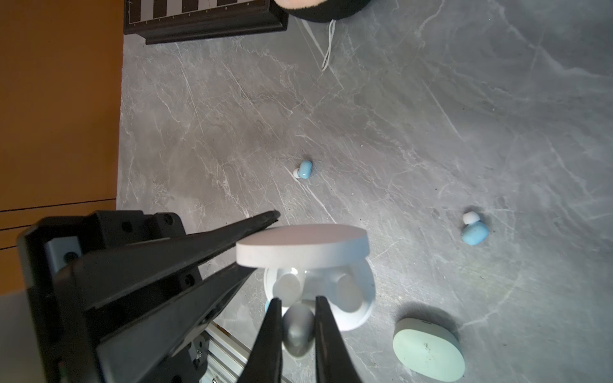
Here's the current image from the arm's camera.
> Which sits in front relative to the camera, the spot at pixel (511, 104) or the spot at pixel (121, 165)?
The spot at pixel (511, 104).
> Estimate depth: the spot at pixel (228, 368).
~369 millimeters.
> What's the depth of the spot at pixel (407, 363) in this frame?
~210 millimeters.
> What's the distance to the spot at pixel (261, 79) from the camera position?
~297 millimeters.
> Range to the spot at pixel (369, 170)?
~239 millimeters.
> distance from camera to the spot at pixel (322, 154)?
~263 millimeters.
